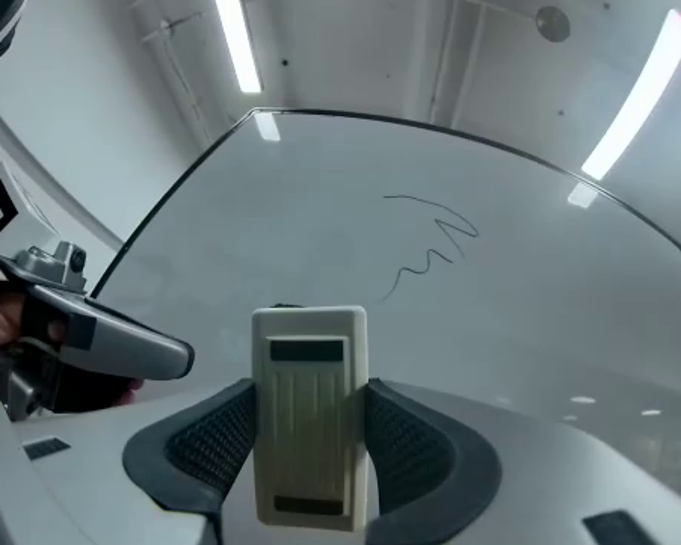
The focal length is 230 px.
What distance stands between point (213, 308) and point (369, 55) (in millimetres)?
2196

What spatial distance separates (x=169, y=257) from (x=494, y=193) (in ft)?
1.692

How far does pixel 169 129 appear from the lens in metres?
1.900

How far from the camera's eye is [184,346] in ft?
0.442

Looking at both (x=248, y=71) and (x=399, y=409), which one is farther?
(x=248, y=71)

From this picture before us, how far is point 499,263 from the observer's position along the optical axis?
26.9 centimetres

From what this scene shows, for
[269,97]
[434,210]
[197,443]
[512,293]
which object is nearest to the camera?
[197,443]

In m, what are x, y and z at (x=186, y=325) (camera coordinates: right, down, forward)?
(-0.186, 0.066, 0.239)

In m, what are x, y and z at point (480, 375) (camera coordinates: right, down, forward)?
(0.147, 0.107, 0.210)

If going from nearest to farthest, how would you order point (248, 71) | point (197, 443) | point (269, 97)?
point (197, 443), point (248, 71), point (269, 97)

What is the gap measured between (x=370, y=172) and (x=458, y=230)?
0.531 feet

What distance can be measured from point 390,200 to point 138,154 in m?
2.834

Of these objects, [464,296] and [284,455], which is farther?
[464,296]

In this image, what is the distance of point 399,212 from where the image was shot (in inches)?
12.20

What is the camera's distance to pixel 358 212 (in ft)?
1.023

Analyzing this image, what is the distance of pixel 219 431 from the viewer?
65 millimetres

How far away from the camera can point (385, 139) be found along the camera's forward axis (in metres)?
0.393

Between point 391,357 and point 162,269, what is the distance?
0.329m

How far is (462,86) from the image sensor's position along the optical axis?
1392 millimetres

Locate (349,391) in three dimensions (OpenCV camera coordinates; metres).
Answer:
(0.005, 0.054, 0.097)

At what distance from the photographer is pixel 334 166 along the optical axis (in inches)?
14.16

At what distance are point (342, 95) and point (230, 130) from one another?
6.314 feet

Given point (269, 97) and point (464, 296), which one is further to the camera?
point (269, 97)
